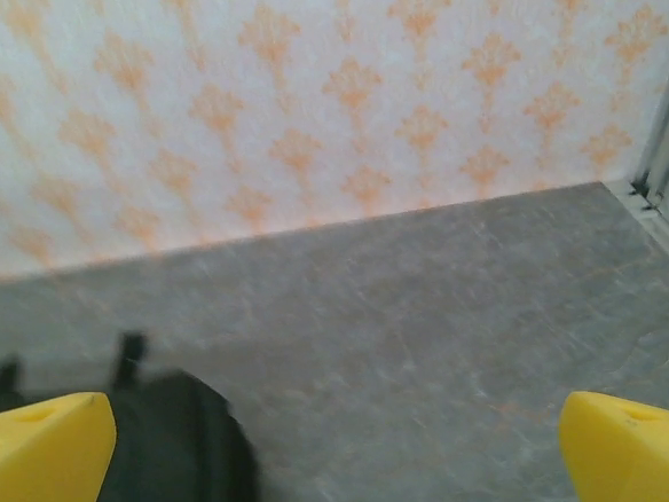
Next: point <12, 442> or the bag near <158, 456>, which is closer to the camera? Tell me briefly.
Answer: Point <12, 442> is the nearer one.
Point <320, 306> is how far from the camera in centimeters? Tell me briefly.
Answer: I'd say 45.6 cm.
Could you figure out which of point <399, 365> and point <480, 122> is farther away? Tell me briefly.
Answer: I'd go with point <480, 122>.
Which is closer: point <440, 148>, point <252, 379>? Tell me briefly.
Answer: That's point <252, 379>.
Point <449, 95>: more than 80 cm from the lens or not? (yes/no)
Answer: no
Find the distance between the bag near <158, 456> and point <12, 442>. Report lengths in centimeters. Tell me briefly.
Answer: Close to 21.4 cm.
